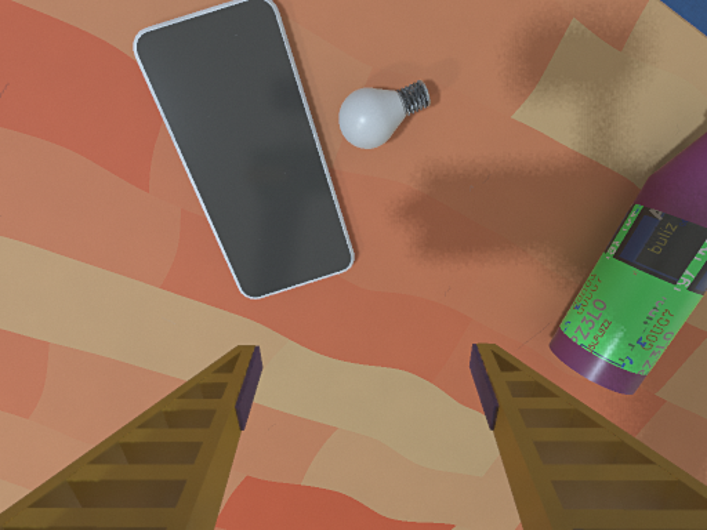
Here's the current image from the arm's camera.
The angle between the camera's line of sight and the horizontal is 67°.
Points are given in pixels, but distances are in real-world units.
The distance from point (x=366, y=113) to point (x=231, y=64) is 7 centimeters.
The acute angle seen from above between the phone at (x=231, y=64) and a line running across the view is 74°.
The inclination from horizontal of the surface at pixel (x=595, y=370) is 40°.
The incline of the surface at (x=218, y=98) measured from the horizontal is 0°.
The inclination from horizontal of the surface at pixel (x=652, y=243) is 62°.
